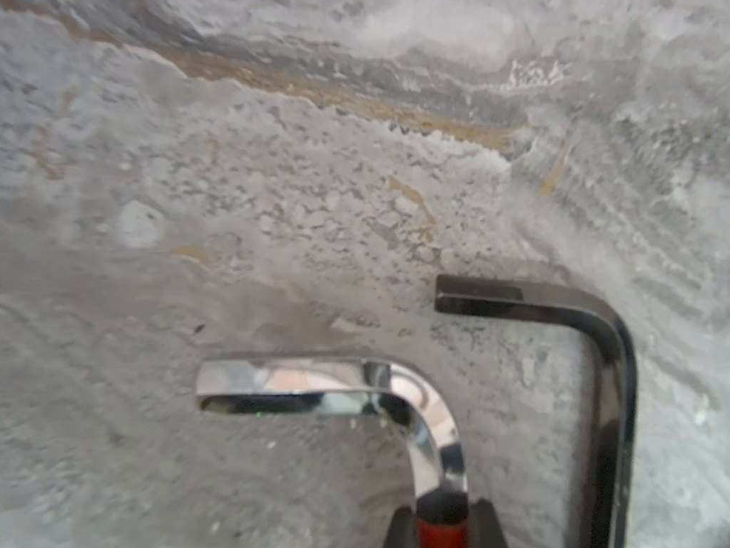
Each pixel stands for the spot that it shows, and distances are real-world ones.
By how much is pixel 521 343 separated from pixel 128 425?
93mm

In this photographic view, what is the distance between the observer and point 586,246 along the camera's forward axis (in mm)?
102

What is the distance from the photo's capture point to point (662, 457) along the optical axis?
10.0 cm

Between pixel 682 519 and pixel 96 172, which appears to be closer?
pixel 682 519

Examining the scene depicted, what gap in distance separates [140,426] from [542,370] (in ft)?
0.307

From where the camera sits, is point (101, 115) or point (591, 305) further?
point (101, 115)

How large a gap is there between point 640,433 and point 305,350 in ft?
0.258

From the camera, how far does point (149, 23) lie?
0.120m

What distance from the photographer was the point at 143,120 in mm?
120

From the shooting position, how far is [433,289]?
0.109m

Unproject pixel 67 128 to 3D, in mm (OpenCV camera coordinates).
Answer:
(-68, -32, 124)

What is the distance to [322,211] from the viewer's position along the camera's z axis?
0.371ft

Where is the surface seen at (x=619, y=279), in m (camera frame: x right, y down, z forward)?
(0.058, 0.001, 0.101)

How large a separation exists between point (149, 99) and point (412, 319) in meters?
0.078

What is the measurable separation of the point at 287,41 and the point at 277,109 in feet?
0.049

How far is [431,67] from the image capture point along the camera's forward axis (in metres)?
0.108

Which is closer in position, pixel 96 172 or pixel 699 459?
pixel 699 459

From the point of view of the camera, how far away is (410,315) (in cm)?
11.0

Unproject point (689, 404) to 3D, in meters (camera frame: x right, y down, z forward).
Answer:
(0.074, 0.028, 0.099)

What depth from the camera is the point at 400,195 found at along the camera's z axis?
4.32 inches

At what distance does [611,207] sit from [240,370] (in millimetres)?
89
